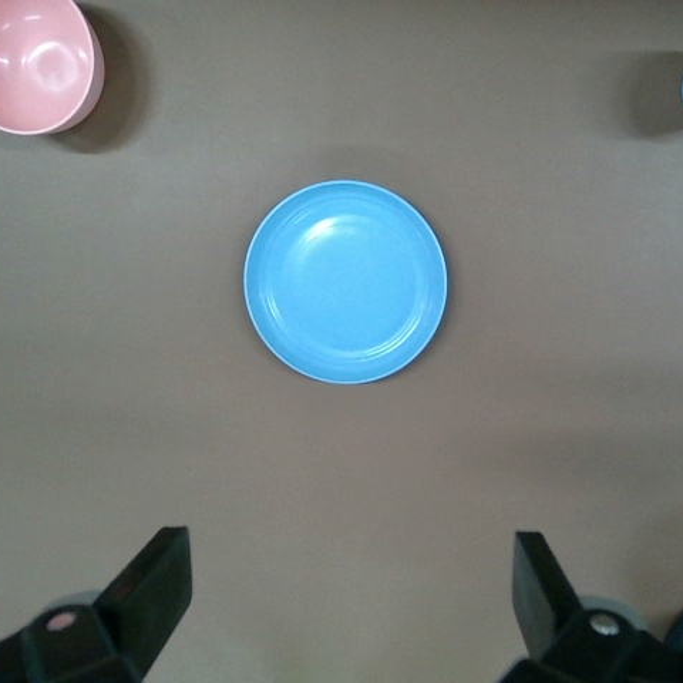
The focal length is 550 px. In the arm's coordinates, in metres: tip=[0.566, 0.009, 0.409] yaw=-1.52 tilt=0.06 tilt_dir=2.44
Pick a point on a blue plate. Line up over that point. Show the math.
Blue plate: pixel (343, 266)
Going straight down, the gripper lands at: (395, 339)
Gap right in the image ≈ -0.050 m
Gap up in the image ≈ 0.074 m
Image right, in the arm's axes = (cos(yaw), sin(yaw)) = (cos(-1.52), sin(-1.52)) = (0.051, -0.999)
Image up, in the arm's axes = (-sin(yaw), cos(yaw)) = (0.999, 0.051)
Move = gap right × image right + gap up × image up = -0.050 × (0.051, -0.999) + 0.074 × (0.999, 0.051) = (0.071, 0.054) m
New position = tip + move = (0.566, 0.009) + (0.071, 0.054) = (0.637, 0.063) m
Distance to move = √(0.071² + 0.054²) = 0.089 m
Already lined up (within 0.02 m)? 0.089 ≥ 0.02, so no
